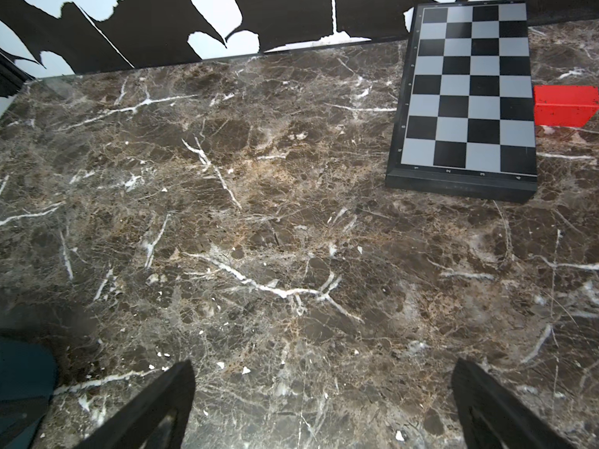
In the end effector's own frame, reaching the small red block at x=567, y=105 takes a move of 263 mm to the right, 70 mm up and 241 mm forward.
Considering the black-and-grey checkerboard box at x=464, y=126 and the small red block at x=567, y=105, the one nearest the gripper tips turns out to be the black-and-grey checkerboard box.
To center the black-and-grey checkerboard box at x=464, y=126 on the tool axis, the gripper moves 158 mm to the right and 49 mm up.
